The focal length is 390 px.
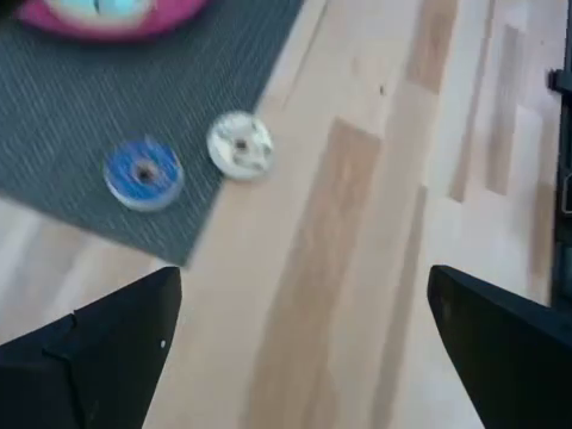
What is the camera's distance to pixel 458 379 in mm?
294

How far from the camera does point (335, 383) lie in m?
0.267

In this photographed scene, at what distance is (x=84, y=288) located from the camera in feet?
0.784

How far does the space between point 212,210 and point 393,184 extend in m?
0.154

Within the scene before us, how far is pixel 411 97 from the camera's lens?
36.3 cm

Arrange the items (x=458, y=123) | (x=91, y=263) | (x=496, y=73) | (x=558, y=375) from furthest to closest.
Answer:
(x=496, y=73) → (x=458, y=123) → (x=91, y=263) → (x=558, y=375)

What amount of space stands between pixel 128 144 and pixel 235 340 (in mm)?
151

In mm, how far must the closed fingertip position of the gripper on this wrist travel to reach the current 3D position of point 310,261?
179

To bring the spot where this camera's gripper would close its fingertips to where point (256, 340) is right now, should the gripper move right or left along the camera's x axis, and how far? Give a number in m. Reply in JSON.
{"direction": "left", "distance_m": 0.026}

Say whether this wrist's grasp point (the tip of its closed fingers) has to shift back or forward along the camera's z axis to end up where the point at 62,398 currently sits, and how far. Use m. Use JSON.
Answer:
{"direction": "back", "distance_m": 0.054}

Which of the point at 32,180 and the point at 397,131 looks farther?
the point at 397,131

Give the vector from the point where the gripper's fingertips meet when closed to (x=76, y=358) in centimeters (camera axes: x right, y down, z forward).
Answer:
(-3.9, 0.2, -5.1)

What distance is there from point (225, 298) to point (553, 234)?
0.310 metres

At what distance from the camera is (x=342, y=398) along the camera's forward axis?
0.873 feet

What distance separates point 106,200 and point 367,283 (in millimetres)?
198

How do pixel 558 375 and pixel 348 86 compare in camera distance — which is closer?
pixel 558 375

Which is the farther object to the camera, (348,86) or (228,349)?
(348,86)

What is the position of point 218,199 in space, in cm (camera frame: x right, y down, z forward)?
(-4.9, -1.1, 28.1)

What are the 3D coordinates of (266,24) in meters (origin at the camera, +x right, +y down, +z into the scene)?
(-0.017, -0.167, 0.339)

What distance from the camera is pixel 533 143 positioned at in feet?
1.285

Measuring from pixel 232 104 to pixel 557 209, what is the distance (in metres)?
0.319

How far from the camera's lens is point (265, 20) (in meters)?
0.340

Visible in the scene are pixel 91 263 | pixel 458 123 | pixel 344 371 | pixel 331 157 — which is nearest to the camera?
pixel 91 263

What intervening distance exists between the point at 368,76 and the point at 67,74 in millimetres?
249

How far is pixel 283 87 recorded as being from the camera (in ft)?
1.065

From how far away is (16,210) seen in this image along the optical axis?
0.787 feet

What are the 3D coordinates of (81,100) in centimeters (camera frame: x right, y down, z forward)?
(-14.7, -8.2, 27.2)
